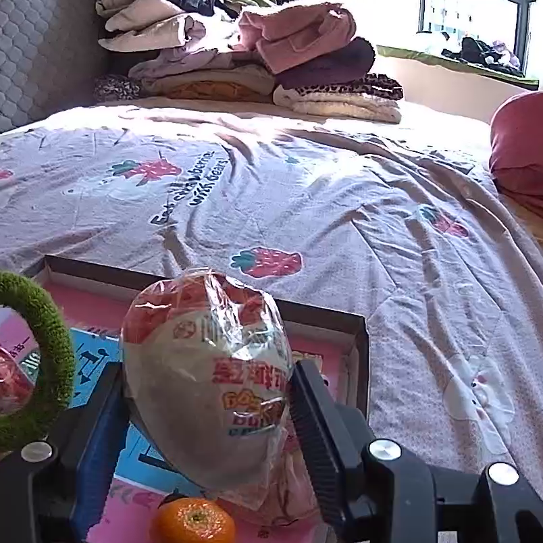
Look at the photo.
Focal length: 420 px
1. How wide is the plastic-wrapped bun at (207, 354), for grasping purposes? I need it in centimetres. Number only.
4.2
2. Compute the depth of the plastic-wrapped bun at (207, 354) in camera coordinates. I need it in centimetres. Number only.
10.1
3. From the camera, how far is the tangerine? I need it in centimetres. Number only.
15.8
